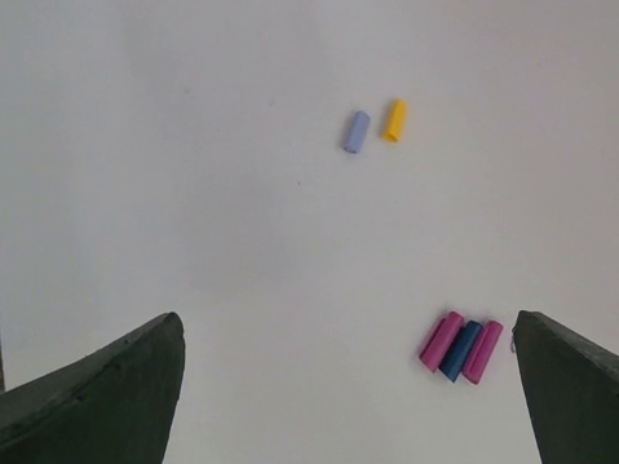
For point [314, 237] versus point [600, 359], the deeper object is point [314, 237].
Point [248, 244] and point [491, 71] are 22.7 centimeters apart.
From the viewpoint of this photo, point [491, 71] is 42.2 centimeters away.
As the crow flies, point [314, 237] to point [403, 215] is 6.6 centimeters.
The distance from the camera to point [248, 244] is 40.9 centimeters.
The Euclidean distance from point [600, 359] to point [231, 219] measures 33.9 centimeters.
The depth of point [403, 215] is 39.6 centimeters.
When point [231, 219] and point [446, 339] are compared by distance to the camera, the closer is point [446, 339].
